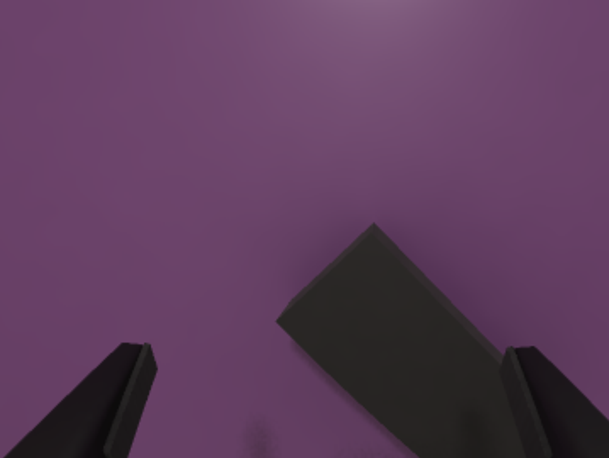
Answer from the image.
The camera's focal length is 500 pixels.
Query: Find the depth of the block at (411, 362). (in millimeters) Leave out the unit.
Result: 176
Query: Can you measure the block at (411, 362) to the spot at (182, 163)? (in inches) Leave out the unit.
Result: 5.0
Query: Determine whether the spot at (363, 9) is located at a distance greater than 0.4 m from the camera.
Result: nope
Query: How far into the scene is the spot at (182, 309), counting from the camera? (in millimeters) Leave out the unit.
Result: 224
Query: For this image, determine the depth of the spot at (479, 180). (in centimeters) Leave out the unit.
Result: 19.5
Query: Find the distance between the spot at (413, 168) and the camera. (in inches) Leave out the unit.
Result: 7.8
